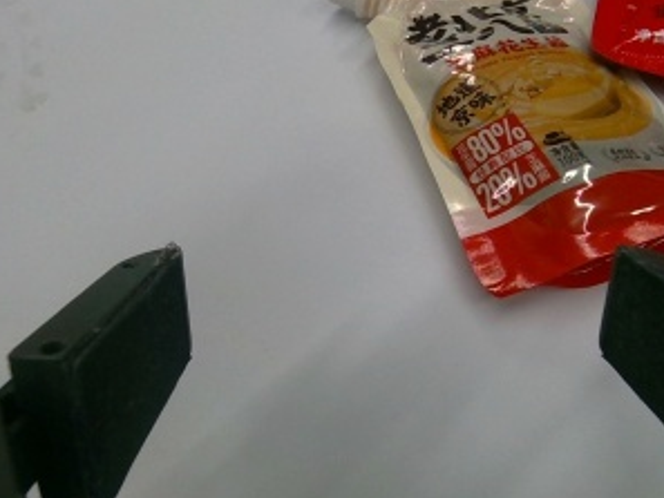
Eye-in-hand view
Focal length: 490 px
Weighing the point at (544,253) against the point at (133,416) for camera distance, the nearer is the point at (133,416).
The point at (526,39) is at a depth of 175mm.
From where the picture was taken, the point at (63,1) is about 255mm away.
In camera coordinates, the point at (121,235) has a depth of 172mm.
